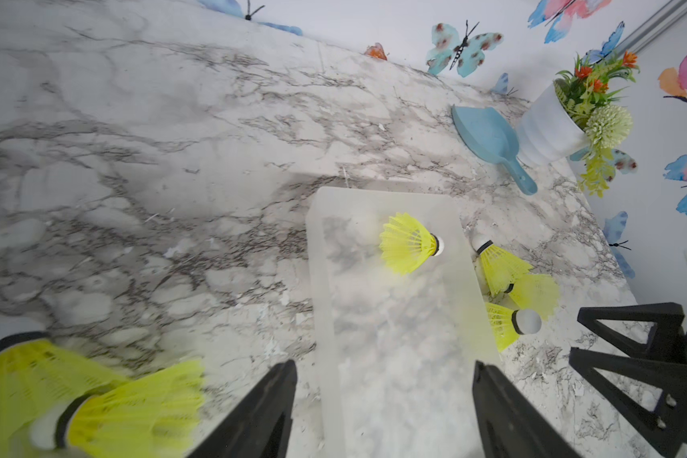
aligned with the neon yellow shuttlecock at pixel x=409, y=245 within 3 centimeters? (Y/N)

N

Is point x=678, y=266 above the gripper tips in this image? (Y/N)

Y

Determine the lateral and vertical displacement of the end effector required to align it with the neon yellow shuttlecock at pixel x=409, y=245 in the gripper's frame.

3.0 centimeters right; 6.6 centimeters down

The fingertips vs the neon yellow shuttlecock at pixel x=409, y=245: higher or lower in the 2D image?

lower

